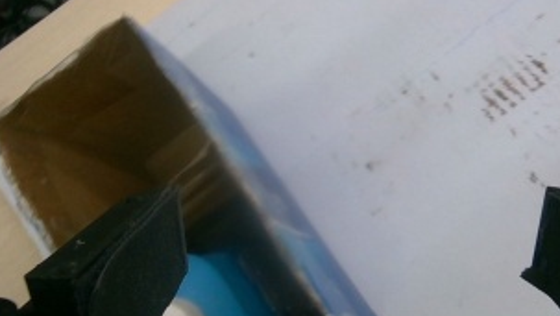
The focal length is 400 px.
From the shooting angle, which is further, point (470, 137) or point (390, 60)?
point (390, 60)

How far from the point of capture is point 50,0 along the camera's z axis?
4.135ft

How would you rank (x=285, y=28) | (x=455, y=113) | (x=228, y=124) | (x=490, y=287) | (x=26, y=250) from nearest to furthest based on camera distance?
(x=228, y=124) < (x=490, y=287) < (x=455, y=113) < (x=285, y=28) < (x=26, y=250)

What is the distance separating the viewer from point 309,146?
0.37 meters

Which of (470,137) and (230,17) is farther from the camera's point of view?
(230,17)

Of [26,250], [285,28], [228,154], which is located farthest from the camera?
[26,250]

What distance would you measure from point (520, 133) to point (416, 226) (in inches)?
4.90

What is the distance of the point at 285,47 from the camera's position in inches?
15.35

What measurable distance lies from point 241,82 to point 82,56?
173 mm

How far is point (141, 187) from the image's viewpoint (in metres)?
0.35

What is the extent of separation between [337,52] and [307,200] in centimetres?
14.2

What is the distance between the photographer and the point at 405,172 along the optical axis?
1.153ft

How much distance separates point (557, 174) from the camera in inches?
12.93

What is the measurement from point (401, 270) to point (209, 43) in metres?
0.28

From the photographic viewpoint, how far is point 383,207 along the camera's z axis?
0.35m

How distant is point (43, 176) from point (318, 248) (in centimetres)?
18.6

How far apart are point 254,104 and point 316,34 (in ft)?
0.30

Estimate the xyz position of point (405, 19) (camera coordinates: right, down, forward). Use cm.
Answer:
(11.9, -13.1, 37.4)

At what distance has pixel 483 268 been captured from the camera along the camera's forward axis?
327mm

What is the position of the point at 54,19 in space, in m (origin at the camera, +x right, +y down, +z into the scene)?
(-0.239, -0.148, 0.457)

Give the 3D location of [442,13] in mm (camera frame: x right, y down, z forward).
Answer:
(153, -136, 369)

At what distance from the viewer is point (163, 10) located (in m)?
0.42
